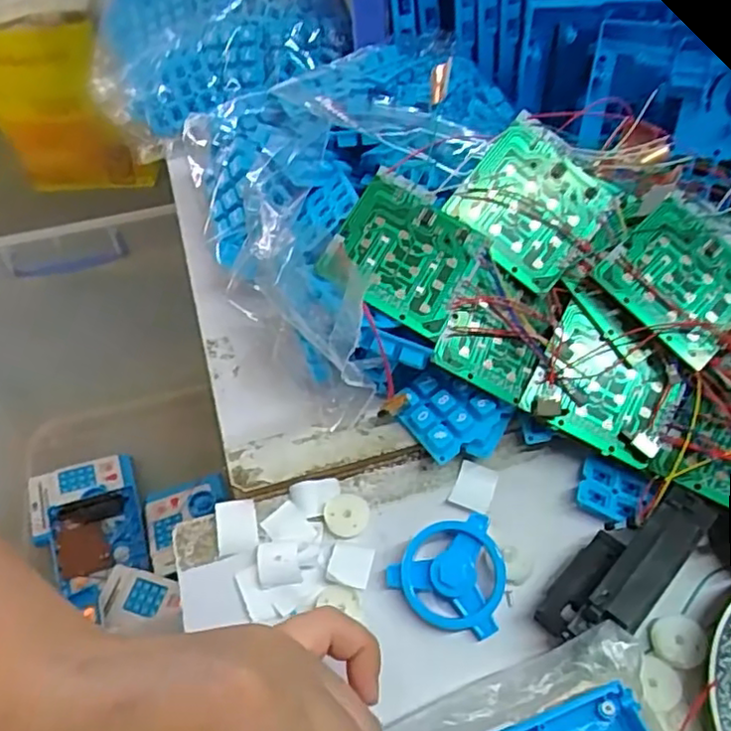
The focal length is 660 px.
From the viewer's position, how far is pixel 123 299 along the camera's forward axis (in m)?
1.161

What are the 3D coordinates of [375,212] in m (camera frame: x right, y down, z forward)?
(0.005, -0.081, 0.347)

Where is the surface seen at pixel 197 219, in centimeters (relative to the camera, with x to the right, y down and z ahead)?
(-12.3, -10.7, 48.1)

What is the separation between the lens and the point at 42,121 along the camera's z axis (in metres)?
1.437

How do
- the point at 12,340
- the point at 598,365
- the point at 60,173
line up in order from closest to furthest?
the point at 598,365, the point at 12,340, the point at 60,173

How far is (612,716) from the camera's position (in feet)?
0.818

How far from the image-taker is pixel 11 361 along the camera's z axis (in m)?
1.161

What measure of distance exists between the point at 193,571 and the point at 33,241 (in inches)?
30.23

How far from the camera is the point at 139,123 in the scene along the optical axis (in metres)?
0.532

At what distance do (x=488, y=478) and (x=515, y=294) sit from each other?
10.0cm

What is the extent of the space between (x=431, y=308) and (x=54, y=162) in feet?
4.880

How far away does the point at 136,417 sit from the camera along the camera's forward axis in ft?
3.943

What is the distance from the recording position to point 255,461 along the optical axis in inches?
13.96

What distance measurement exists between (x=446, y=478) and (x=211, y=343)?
0.546 ft

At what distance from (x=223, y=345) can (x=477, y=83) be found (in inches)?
9.71

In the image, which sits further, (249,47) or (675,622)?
(249,47)

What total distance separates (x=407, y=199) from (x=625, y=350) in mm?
139

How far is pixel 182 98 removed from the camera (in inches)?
20.32

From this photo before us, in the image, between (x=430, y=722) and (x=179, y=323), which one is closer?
(x=430, y=722)

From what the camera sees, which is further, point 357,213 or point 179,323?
point 179,323

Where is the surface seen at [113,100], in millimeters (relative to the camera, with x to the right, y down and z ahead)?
(-204, -214, 534)

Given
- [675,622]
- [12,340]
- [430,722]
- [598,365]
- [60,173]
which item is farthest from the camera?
[60,173]

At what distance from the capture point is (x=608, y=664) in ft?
0.867
